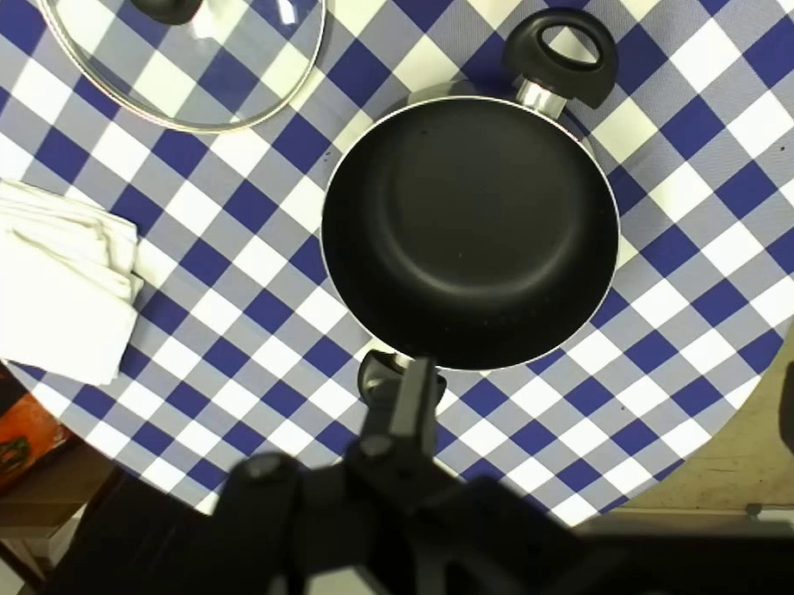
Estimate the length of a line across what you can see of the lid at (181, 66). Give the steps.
Actual size ≈ 20.7 cm
Endpoints: (78, 66), (311, 66)
Apparent size = 311 - 78 = 233 px
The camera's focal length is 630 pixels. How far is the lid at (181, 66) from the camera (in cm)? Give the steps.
Distance = focal length * actual size / apparent size = 630 * 20.7 / 233 = 56.0 cm
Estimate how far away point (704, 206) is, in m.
0.594
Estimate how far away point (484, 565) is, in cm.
8.4
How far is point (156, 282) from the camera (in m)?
0.669
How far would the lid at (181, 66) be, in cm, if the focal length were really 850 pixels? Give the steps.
Distance = focal length * actual size / apparent size = 850 * 20.7 / 233 = 75.5 cm
